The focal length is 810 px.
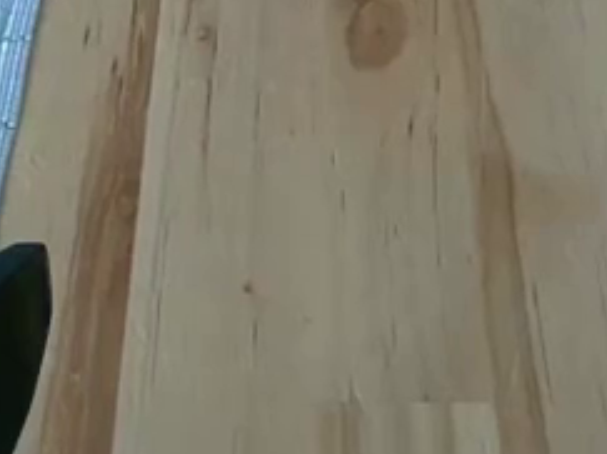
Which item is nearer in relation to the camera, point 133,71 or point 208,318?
point 208,318

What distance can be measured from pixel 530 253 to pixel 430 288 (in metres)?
0.027

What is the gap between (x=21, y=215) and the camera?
8.82 inches

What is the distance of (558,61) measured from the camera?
23.3cm

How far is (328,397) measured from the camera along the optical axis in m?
0.198

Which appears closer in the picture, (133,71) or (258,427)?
(258,427)

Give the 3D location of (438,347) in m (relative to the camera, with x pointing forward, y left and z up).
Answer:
(0.202, -0.033, -0.029)

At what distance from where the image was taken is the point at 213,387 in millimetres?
201

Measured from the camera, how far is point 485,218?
21.4 centimetres

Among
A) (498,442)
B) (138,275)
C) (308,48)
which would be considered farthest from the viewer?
(308,48)

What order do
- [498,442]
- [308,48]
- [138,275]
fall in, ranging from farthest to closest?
[308,48] → [138,275] → [498,442]

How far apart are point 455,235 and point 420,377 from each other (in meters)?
0.038

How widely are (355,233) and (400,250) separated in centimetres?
1.3

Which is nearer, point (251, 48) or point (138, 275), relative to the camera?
point (138, 275)

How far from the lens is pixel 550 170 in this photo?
0.718ft

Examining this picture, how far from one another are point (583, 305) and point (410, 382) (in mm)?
47

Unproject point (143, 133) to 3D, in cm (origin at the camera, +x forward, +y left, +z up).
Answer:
(23.2, 4.6, 2.7)

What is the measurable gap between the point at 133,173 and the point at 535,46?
4.82 inches

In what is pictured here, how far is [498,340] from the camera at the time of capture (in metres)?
0.201

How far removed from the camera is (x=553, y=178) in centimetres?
21.8

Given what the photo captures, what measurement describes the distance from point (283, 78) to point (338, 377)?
8.9 centimetres

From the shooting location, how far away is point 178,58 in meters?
0.242

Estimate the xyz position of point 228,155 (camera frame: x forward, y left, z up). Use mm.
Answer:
(227, 21, 20)
